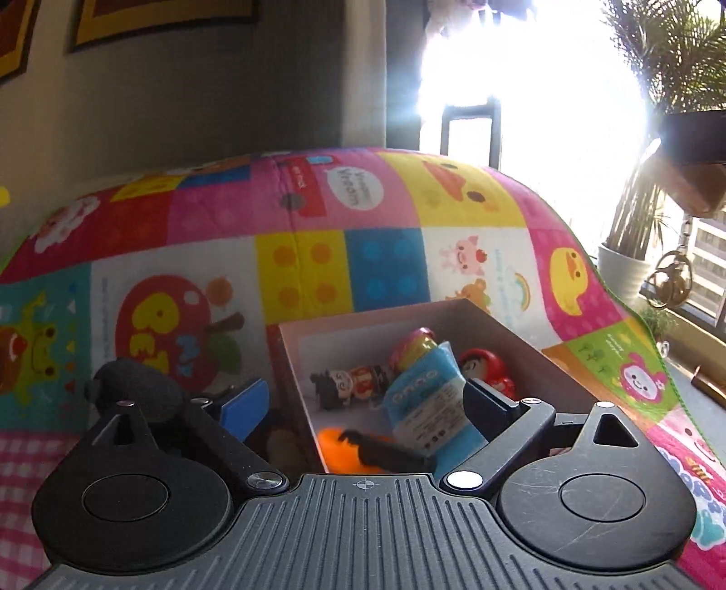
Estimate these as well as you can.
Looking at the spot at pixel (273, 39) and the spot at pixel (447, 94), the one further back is the spot at pixel (447, 94).
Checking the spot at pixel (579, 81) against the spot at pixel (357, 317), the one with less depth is the spot at pixel (357, 317).
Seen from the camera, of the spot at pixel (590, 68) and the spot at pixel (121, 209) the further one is the spot at pixel (590, 68).
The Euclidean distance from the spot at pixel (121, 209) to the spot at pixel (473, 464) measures 0.438 m.
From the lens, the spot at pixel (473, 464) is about 0.068 m away.
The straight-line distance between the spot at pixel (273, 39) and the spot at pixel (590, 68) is 1.950 m.
